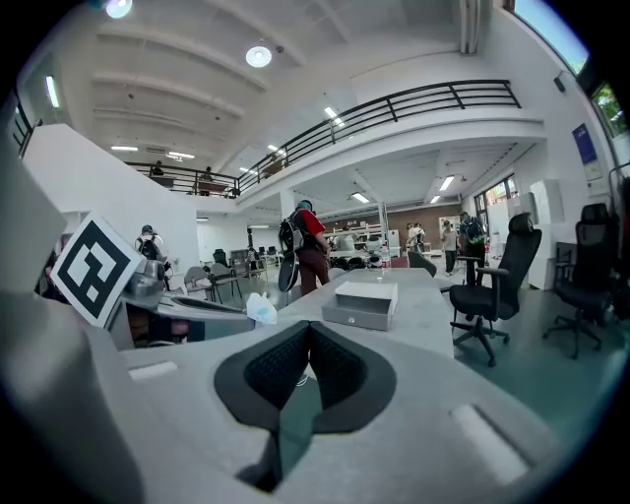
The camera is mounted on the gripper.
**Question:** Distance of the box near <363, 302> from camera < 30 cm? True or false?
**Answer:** False

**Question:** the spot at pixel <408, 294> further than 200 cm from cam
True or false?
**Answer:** False

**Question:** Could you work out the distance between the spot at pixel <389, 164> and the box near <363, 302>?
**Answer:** The distance is about 346 cm.

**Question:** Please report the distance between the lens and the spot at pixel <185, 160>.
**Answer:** Approximately 490 cm.

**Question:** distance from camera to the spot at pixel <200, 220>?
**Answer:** 477 cm, roughly.

